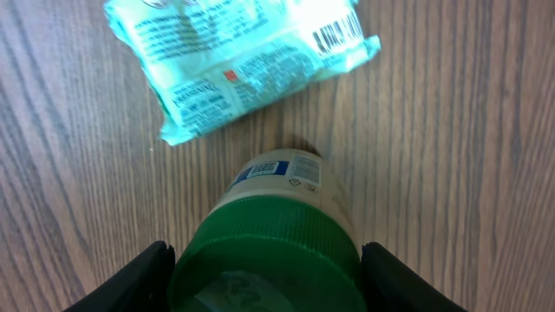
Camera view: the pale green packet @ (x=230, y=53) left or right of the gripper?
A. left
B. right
A
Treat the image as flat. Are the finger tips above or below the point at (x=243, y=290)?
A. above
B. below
A
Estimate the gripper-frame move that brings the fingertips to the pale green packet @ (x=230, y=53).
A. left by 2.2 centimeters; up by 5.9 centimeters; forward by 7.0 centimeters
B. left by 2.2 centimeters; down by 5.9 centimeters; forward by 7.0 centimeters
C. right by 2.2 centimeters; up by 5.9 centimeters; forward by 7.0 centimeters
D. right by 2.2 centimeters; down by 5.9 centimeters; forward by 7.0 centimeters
A
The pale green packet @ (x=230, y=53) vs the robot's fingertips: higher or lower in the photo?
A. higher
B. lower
A
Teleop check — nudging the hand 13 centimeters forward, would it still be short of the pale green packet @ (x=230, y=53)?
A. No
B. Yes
A
